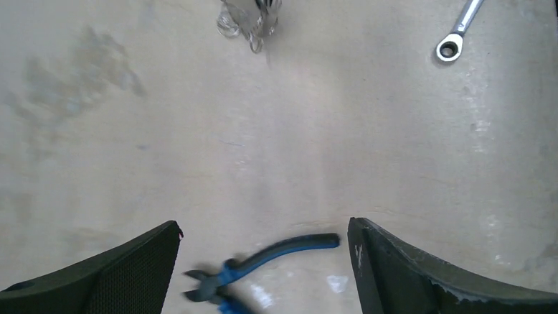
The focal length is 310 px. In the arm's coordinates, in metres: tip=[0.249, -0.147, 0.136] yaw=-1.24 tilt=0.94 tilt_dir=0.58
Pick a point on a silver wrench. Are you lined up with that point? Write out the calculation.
Silver wrench: pixel (450, 47)
Spot straight below the gripper: (319, 211)
Error right in the image ≈ 0.106 m
Error up in the image ≈ 0.133 m
Image right, in the arm's axes = (cos(yaw), sin(yaw)) = (cos(-1.24), sin(-1.24)) = (0.325, -0.946)
Image up, in the arm's axes = (-sin(yaw), cos(yaw)) = (0.946, 0.325)
Move = error right * image right + error up * image up = 0.106 * (0.325, -0.946) + 0.133 * (0.946, 0.325) = (0.160, -0.057) m
New position = tip + move = (0.249, -0.147) + (0.160, -0.057) = (0.409, -0.204) m
Distance to move = sqrt(0.160^2 + (-0.057)^2) = 0.170 m
Lined up (within 0.02 m)? 0.170 >= 0.02, so no
